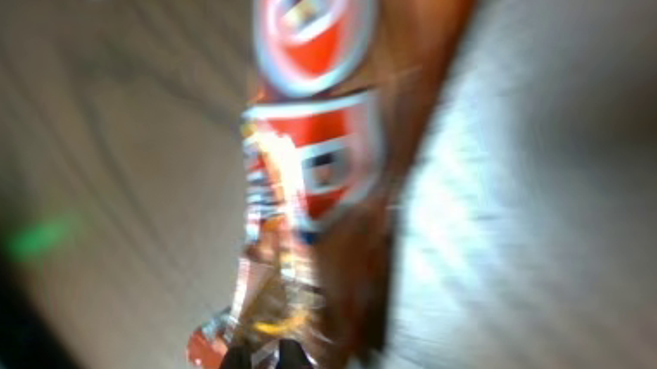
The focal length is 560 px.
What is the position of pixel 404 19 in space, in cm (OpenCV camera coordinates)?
(1.4, -3.2, 11.0)

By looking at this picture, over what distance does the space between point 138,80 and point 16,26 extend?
0.239 feet

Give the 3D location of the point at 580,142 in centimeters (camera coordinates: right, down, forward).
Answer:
(4.9, -0.8, 11.8)

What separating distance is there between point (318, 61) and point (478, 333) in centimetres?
8.2

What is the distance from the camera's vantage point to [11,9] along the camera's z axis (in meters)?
0.205

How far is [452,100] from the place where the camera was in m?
0.128

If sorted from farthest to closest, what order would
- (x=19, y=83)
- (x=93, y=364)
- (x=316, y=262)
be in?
(x=93, y=364) → (x=19, y=83) → (x=316, y=262)

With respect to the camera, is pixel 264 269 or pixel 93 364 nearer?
pixel 264 269

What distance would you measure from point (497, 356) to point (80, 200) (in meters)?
0.172

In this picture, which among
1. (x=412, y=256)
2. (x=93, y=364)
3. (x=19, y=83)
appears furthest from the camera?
(x=93, y=364)

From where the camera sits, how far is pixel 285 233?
0.126 meters

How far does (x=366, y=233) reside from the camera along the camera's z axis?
5.29 inches

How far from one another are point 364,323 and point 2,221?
21.6 centimetres

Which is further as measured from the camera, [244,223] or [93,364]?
[93,364]

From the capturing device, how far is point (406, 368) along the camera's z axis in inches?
6.41

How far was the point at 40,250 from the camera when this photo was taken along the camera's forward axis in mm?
264

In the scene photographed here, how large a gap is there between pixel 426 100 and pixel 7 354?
28.3cm

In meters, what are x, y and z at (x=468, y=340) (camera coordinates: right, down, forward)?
(0.035, 0.040, 0.148)

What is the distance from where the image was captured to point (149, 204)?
202 mm

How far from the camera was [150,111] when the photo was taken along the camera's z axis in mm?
183

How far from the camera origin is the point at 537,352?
0.139 m

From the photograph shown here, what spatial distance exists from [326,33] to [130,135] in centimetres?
11.2
